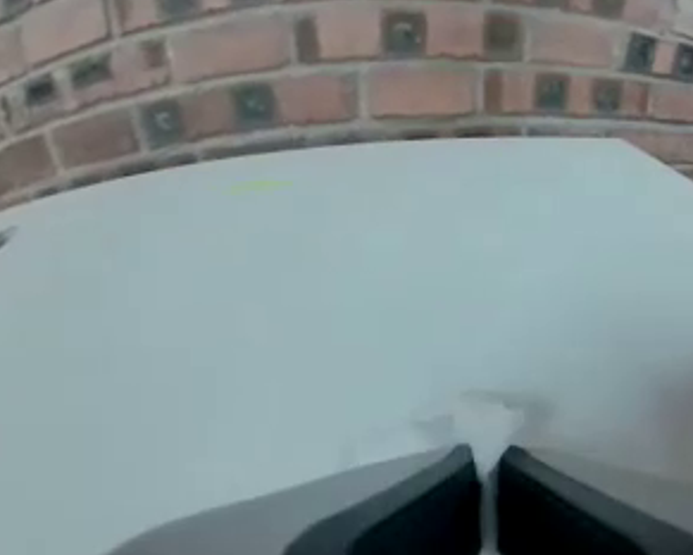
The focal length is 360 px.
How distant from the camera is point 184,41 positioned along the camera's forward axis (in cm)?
32.3

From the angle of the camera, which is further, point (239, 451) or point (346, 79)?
point (346, 79)

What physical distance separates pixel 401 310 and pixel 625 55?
1.359 ft

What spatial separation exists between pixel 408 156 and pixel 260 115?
16.0 cm

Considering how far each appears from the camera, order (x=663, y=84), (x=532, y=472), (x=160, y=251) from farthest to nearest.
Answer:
(x=663, y=84)
(x=160, y=251)
(x=532, y=472)

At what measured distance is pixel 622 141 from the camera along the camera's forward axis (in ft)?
1.066

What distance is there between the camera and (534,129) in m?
0.359

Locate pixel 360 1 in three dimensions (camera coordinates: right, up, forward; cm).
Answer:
(-0.4, 25.7, 29.6)

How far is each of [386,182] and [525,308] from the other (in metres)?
0.170

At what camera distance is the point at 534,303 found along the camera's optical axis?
15.6 centimetres

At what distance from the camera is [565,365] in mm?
125

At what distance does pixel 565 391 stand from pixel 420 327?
0.228ft

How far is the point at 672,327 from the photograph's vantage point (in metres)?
0.122

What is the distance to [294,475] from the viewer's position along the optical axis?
0.391 feet

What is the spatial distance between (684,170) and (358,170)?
496 mm

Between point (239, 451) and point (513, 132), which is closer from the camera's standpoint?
point (239, 451)

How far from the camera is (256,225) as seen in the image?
0.261m

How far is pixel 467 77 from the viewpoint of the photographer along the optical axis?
33.1cm

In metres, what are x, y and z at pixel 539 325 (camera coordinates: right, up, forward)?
(0.085, -0.023, 0.145)

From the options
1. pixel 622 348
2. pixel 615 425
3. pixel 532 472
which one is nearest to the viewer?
pixel 532 472

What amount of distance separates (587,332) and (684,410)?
55mm

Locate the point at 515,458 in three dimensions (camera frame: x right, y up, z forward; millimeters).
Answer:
(45, -53, 88)
